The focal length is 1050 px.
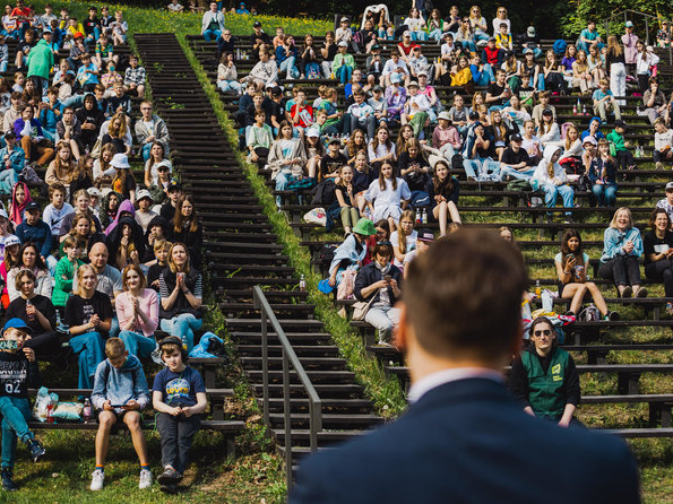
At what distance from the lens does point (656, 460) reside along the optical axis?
9.36 metres

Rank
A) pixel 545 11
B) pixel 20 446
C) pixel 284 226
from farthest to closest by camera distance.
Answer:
pixel 545 11 → pixel 284 226 → pixel 20 446

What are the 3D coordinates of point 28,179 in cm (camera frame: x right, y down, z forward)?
(-456, -108, 1553)

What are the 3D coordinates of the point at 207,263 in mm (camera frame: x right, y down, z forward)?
(-1685, 155, 13701)

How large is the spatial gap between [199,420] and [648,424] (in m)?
4.30

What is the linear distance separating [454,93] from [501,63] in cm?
205

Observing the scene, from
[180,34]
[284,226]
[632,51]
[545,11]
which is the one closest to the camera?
[284,226]

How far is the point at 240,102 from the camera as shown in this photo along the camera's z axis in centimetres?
1940

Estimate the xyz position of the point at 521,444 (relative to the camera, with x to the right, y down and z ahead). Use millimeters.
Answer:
(273, 283, 1544)

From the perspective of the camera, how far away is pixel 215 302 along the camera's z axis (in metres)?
12.6

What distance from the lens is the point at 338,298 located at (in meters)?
12.1

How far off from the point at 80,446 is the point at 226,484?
5.04ft

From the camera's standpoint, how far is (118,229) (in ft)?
40.7

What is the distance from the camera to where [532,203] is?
16.2 m

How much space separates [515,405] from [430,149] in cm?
1558

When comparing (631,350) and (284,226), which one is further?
(284,226)

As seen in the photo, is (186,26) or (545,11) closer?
(186,26)

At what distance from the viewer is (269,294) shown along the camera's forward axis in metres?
12.7

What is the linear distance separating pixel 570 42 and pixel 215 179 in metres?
15.1

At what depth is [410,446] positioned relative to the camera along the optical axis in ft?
5.02

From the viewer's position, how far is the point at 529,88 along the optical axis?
21477 mm

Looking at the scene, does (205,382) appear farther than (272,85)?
No

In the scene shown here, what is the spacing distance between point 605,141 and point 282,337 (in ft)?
35.8
